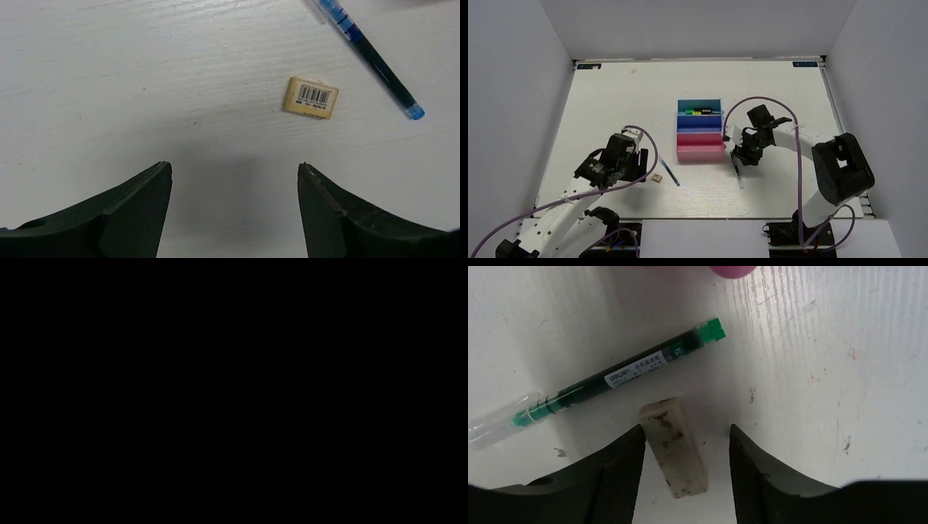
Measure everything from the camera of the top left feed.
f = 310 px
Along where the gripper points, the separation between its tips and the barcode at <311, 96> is 69 mm.
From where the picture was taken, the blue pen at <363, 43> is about 202 mm away.
